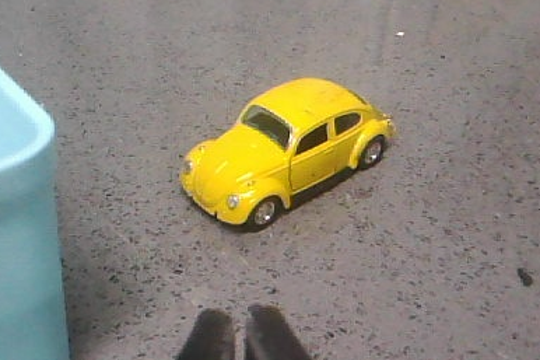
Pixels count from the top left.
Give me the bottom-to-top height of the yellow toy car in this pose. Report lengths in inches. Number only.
1.6

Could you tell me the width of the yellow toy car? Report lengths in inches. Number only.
1.8

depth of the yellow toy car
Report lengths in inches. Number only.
11.6

